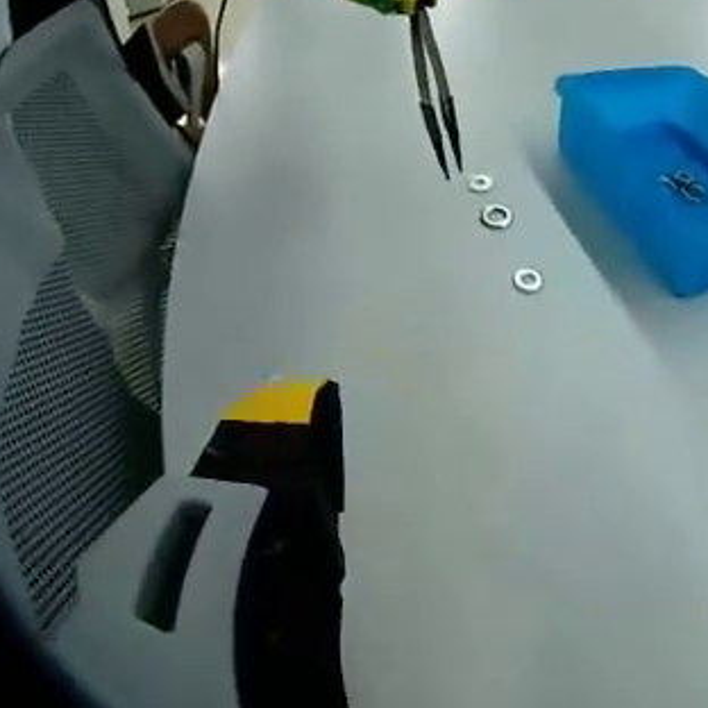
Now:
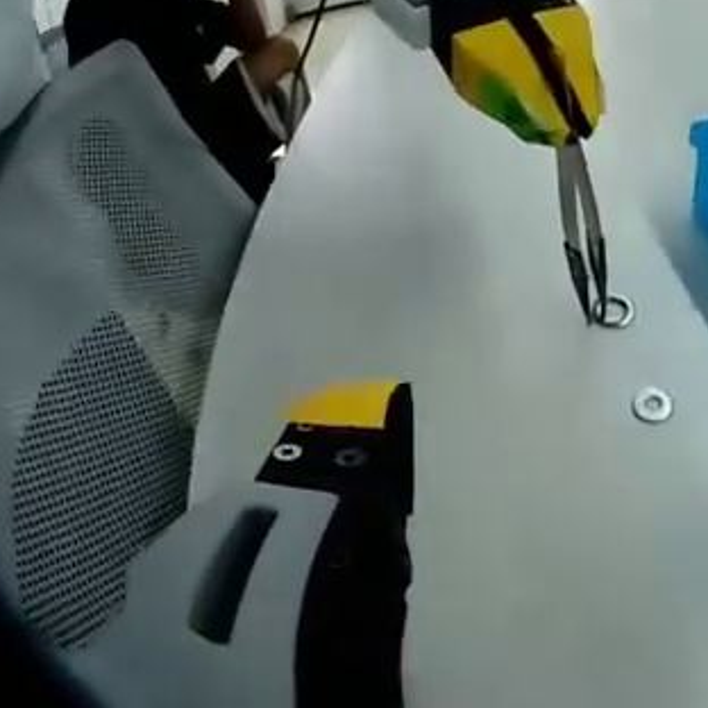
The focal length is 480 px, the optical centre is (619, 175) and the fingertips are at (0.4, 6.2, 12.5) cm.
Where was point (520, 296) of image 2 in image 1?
[418, 213]
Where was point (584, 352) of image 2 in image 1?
[473, 247]
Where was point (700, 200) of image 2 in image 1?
[564, 140]
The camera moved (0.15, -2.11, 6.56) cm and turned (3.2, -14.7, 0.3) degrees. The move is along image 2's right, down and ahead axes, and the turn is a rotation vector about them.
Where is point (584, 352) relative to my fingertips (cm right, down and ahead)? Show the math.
In image 1: (473, 247)
Lens distortion: too large to triangulate
Estimated depth: about 19.3 cm
Right of the camera: about -1.5 cm
Down from the camera: about 7.5 cm
From the fingertips = (right, down, depth) - fingertips = (-1.5, 7.5, 19.3) - (0.4, 6.2, 12.5) = (-1.9, 1.3, 6.8) cm
If I closed now, would that point be between the fingertips? no
